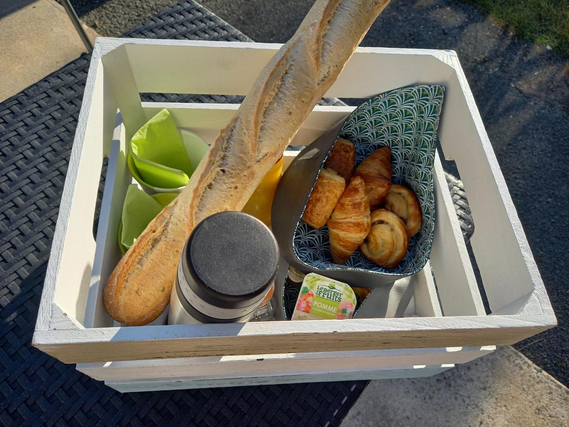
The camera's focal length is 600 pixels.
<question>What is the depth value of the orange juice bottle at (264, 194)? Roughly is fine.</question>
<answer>26 inches from the camera.</answer>
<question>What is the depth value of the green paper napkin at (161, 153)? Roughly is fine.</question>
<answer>24 inches from the camera.</answer>
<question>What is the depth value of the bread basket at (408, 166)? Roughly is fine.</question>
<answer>26 inches from the camera.</answer>
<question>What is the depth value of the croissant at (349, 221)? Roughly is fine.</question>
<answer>23 inches from the camera.</answer>
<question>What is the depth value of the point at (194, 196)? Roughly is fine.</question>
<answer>21 inches from the camera.</answer>
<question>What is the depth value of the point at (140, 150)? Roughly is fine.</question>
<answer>24 inches from the camera.</answer>
